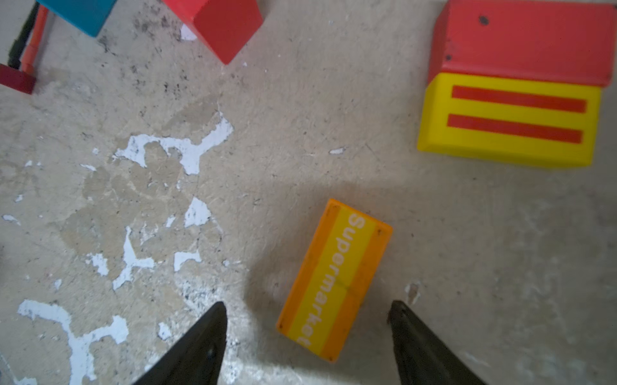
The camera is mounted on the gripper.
If the wrist camera were aimed at the yellow block at 507,123, which way should it pan to aim at the orange bar, right or left? Left
Two claims: the yellow block at 507,123 is to the left of the orange bar, or the yellow block at 507,123 is to the right of the orange bar, from the camera's view. Which direction appears in the true claim: right or left? Right
Which half of the frame is the better place to drop a tool that must not touch the red block at 524,40, right or left? Left
